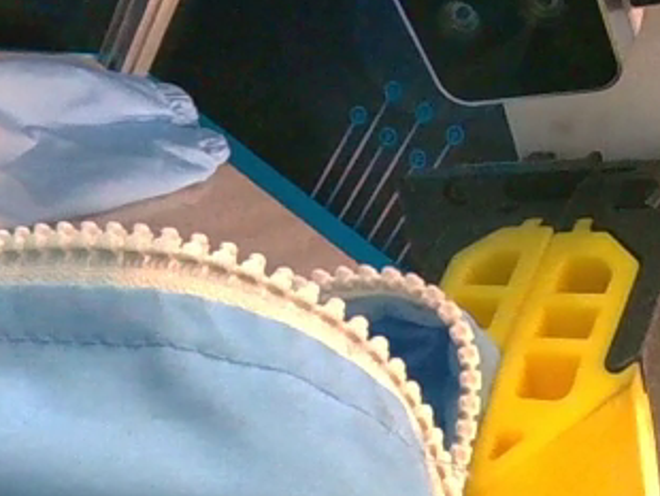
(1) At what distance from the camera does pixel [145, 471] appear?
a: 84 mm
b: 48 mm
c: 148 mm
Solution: a
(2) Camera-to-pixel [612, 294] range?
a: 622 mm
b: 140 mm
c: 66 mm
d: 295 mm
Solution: b
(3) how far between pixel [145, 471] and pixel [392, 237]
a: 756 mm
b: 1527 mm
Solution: a
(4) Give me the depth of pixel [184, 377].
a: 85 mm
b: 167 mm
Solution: a
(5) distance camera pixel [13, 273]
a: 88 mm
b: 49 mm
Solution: a
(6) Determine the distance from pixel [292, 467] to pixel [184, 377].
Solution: 14 mm
